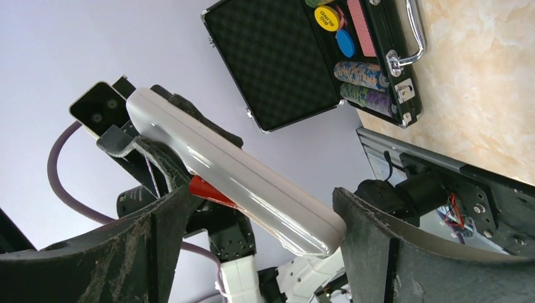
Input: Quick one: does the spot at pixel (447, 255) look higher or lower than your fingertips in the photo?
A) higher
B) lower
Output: B
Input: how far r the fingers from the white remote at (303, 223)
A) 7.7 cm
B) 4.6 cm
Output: B
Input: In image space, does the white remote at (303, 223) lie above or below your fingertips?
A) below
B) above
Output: A
